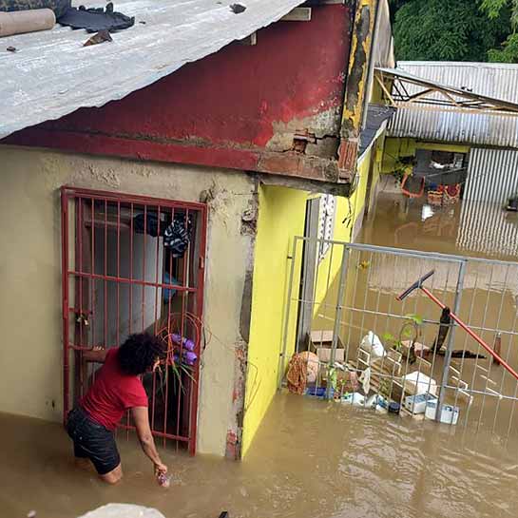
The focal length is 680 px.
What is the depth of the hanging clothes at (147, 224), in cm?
627.7
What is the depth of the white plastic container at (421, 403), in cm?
775.4
